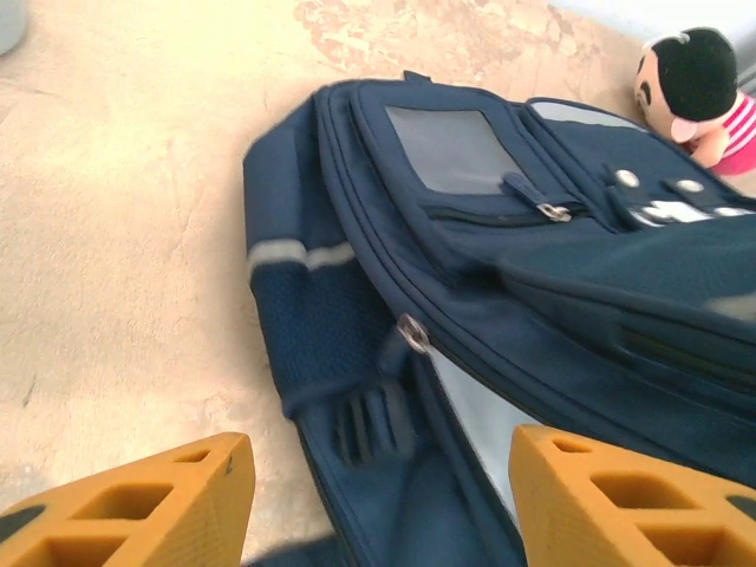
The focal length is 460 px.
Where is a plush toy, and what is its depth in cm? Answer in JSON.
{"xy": [689, 97], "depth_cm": 46.3}
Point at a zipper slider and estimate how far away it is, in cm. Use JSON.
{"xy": [560, 215], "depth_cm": 25.3}
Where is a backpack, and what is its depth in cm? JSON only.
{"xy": [478, 265], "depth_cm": 20.7}
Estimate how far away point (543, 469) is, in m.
0.075
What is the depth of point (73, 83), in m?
0.266
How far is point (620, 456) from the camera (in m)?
0.075
